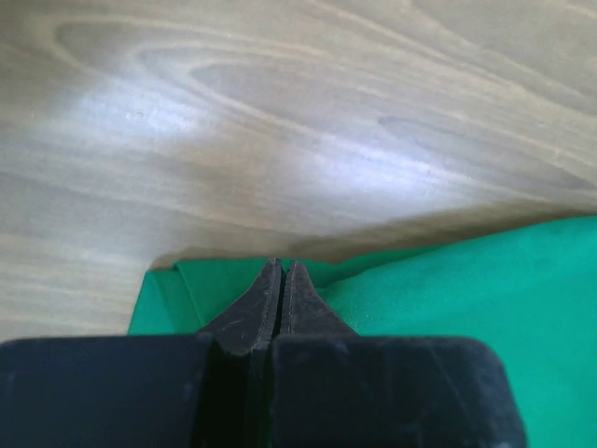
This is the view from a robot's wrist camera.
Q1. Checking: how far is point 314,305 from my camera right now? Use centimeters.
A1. 9.6 cm

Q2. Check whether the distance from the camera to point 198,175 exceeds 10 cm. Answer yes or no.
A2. Yes

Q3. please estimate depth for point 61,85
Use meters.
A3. 0.157 m

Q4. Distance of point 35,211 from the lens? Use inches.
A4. 6.5 in

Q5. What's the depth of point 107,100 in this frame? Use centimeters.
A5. 16.2 cm

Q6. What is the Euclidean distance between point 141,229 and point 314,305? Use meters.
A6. 0.116 m

